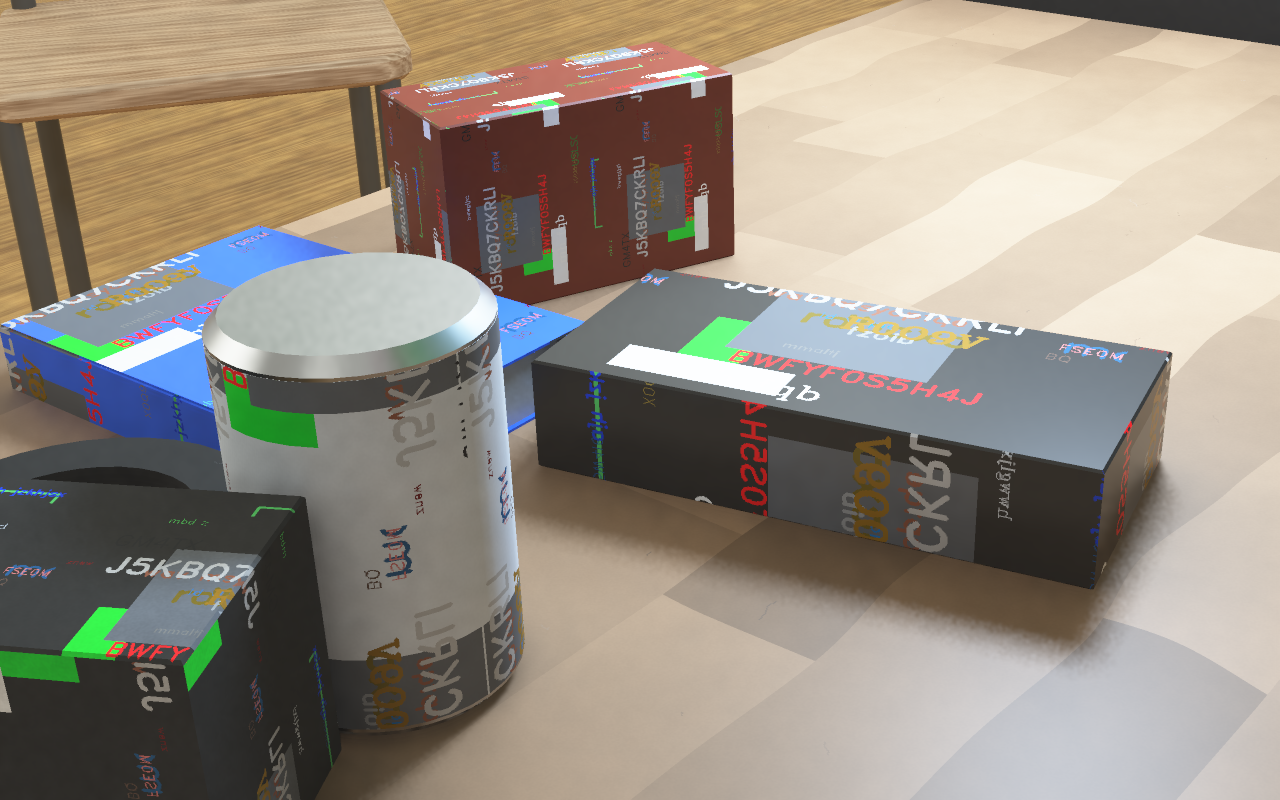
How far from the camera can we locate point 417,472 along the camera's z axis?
41.2 centimetres

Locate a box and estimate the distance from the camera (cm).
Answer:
(861, 420), 51.1 cm

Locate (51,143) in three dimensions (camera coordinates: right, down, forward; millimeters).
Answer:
(-717, -313, 2071)

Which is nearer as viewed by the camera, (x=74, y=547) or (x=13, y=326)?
(x=74, y=547)

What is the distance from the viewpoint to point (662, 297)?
0.601 meters

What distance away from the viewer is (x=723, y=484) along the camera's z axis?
542 millimetres

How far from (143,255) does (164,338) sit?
2.020m

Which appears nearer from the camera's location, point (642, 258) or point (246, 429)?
point (246, 429)

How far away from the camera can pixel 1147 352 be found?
546 millimetres

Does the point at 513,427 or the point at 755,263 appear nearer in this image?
the point at 513,427

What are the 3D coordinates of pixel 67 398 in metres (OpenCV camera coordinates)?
(-0.210, -0.001, 0.623)

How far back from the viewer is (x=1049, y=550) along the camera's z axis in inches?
19.52

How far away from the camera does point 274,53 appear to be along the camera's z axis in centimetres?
177.1

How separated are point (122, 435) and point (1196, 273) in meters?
0.432

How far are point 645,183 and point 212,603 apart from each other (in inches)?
14.86

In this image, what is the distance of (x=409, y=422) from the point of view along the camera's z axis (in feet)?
1.331

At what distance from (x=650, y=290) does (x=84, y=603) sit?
11.14 inches

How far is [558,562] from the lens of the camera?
20.48 inches
